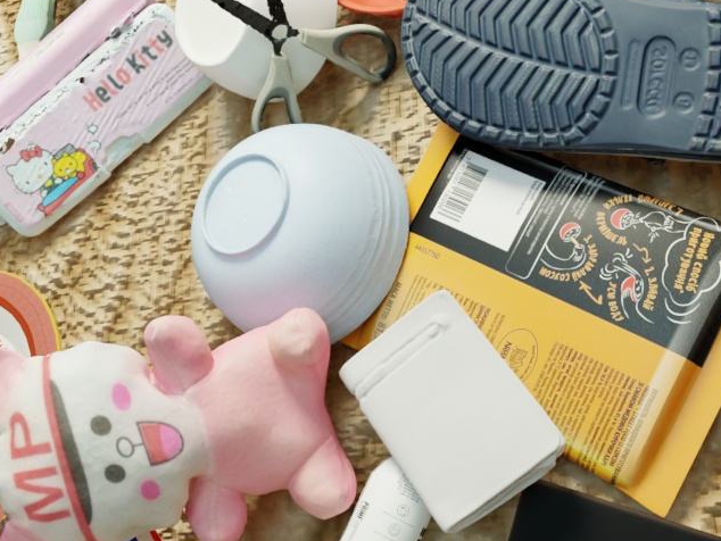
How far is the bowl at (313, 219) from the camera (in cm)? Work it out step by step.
Endpoints: (329, 126), (330, 341)
True size ≈ 13.5 cm
Size in the image = √((330 - 329)² + (341 - 126)²) = 215 px
Focal length ≈ 1040 px
Depth = focal length · true size / size in the image = 1040 · 13.5 / 215 = 65.3 cm
